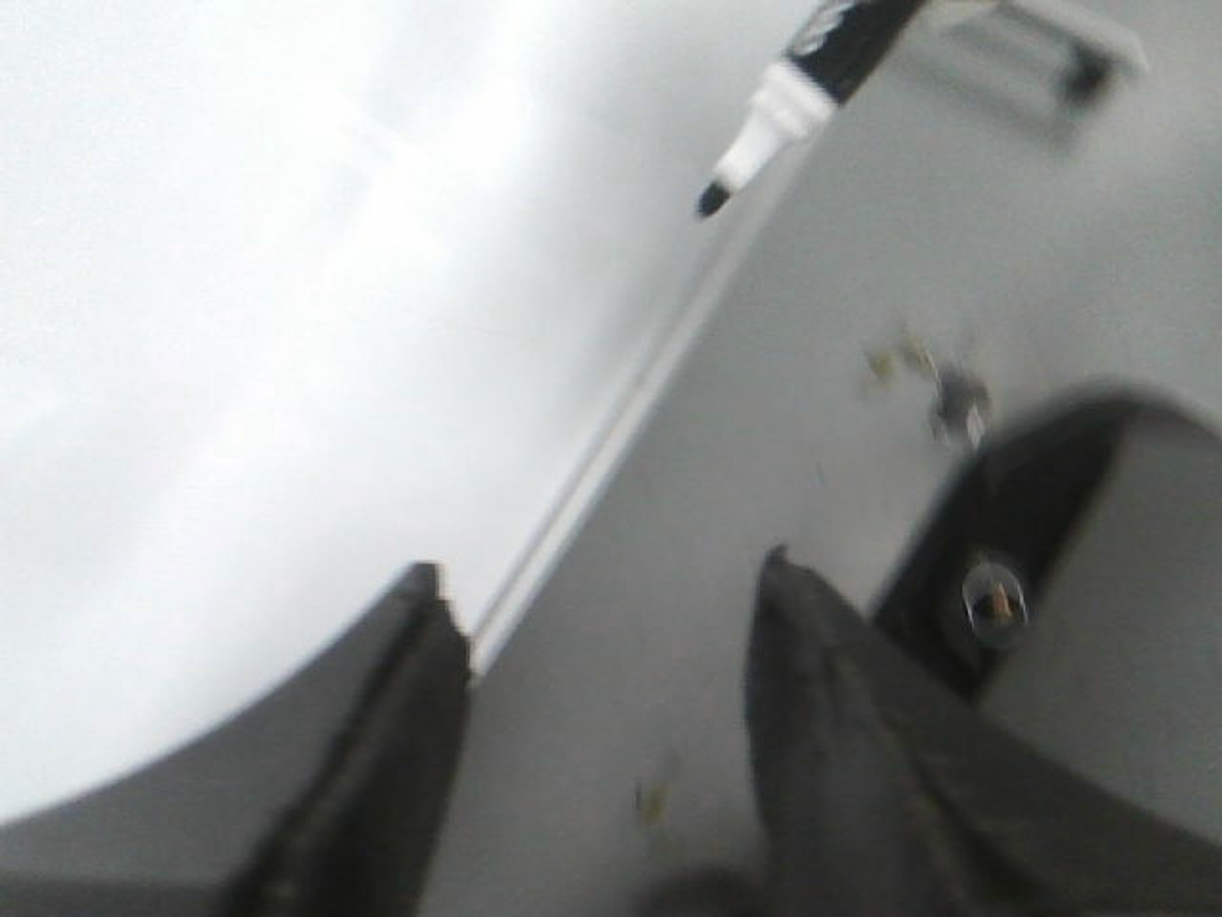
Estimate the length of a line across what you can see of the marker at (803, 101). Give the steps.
Real size ~ 1.3 cm
Edges: (764, 71), (827, 121)
Apparent size = sqrt((827 - 764)**2 + (121 - 71)**2) = 80 px
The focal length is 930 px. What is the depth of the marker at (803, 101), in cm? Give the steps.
Distance = focal length * real size / apparent size = 930 * 1.3 / 80 = 15.1 cm
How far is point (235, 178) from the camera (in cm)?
26.6
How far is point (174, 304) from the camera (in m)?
0.266
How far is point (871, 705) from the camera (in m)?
0.085
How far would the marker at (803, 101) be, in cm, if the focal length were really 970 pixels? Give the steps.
Distance = focal length * real size / apparent size = 970 * 1.3 / 80 = 15.8 cm
